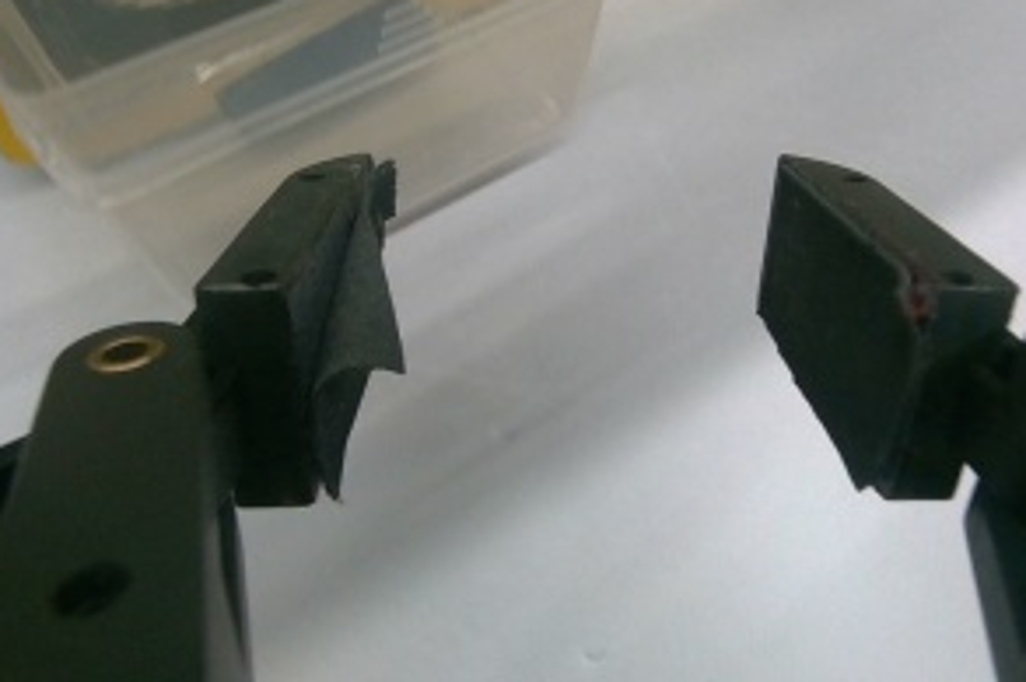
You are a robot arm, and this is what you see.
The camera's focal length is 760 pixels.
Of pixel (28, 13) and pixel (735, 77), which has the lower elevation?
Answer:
Pixel (735, 77) is lower.
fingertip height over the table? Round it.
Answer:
I'd estimate 10cm.
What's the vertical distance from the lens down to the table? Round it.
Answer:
The camera is at 19cm.
